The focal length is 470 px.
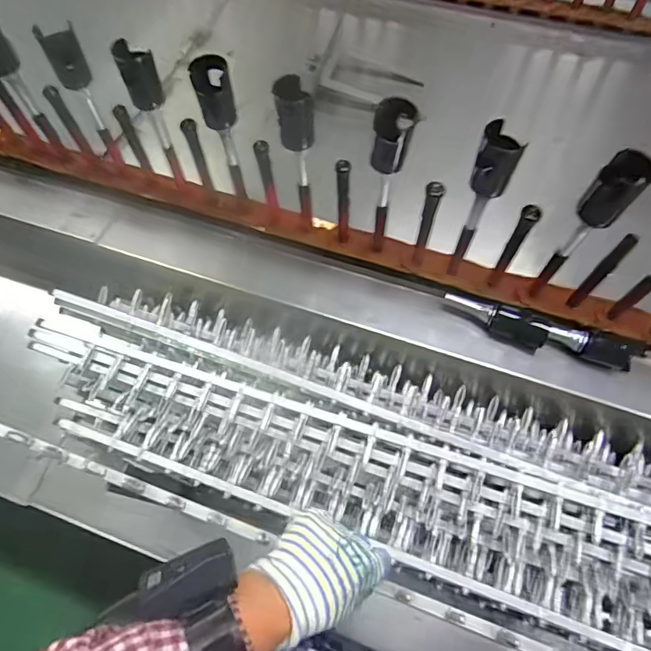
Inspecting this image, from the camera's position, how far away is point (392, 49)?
1030 mm

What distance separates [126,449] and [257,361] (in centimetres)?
22.0

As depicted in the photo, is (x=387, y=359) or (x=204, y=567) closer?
(x=204, y=567)

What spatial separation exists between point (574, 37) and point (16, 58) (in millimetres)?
935

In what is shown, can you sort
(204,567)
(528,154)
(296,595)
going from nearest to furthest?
1. (204,567)
2. (296,595)
3. (528,154)

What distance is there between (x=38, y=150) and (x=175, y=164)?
0.834 feet

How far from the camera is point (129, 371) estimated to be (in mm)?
663

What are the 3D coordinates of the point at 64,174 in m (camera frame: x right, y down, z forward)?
(-0.406, -0.235, 0.731)

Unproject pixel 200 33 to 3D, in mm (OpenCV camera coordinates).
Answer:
(-241, -565, 908)

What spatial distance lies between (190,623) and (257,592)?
6.3cm

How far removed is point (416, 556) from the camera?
60.5cm

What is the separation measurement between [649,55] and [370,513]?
94.9 centimetres

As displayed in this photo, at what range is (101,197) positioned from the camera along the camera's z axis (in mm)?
753

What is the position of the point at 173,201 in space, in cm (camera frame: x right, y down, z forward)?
(-23.0, -18.7, 71.1)

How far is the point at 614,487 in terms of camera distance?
0.580 meters

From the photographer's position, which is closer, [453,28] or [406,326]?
[406,326]

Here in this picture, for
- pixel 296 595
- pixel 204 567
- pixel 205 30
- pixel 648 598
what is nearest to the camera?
pixel 204 567

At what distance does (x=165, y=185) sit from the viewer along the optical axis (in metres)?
0.695

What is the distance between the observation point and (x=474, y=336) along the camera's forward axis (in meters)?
0.643

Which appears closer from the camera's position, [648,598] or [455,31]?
[648,598]

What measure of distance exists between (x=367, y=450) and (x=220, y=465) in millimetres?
220

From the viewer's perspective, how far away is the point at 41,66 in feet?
2.026

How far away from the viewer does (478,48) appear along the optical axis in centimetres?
96.1
